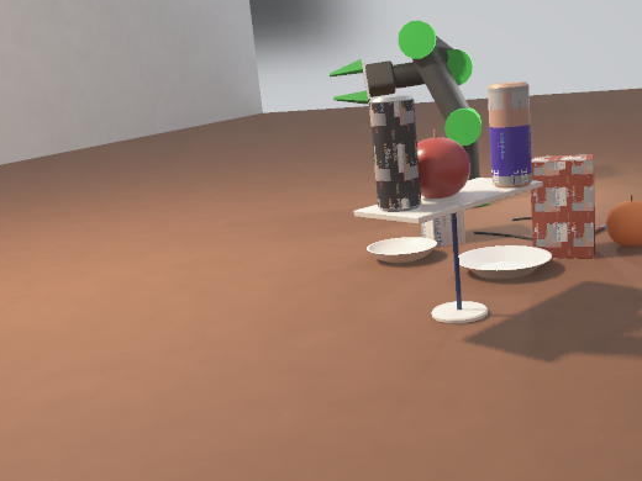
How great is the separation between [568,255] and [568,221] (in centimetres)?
5.8

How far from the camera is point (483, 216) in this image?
5.357 ft

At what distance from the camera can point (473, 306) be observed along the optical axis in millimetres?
1035

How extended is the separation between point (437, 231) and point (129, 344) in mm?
601

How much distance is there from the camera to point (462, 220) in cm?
140.4

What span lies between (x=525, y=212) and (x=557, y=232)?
39.6 centimetres

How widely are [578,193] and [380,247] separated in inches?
14.27

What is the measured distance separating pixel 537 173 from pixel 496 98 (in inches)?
11.20

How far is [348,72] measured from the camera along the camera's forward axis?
5.821 feet

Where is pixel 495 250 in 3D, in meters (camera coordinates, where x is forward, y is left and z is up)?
(1.273, -0.291, -0.017)

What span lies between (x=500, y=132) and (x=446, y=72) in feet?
2.456

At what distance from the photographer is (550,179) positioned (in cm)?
122.1

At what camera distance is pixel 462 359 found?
2.885 feet

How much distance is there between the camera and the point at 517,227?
149.9 centimetres

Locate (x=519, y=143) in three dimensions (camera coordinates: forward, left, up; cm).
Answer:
(98.5, -25.5, 12.5)

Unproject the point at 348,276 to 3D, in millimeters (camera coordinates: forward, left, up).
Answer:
(1276, -46, -60)

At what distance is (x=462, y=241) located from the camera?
4.635ft

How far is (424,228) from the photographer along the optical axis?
1474 millimetres
